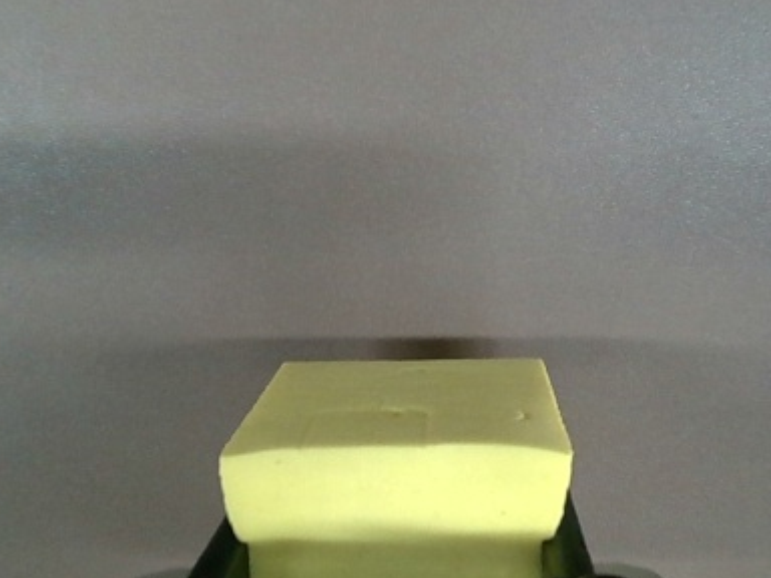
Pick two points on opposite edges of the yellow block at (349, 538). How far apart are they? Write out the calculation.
True span ≈ 5.1 cm
Edge pixels: (243, 538), (543, 538)
Span in the image = 543 - 243 = 300 px
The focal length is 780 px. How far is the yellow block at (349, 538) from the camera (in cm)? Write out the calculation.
Depth = focal length × true span / span in the image = 780 × 5.1 / 300 = 13.3 cm
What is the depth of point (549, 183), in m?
0.216
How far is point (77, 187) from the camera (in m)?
0.215
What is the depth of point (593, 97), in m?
0.214
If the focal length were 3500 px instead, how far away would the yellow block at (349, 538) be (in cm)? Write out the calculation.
Depth = focal length × true span / span in the image = 3500 × 5.1 / 300 = 59.5 cm
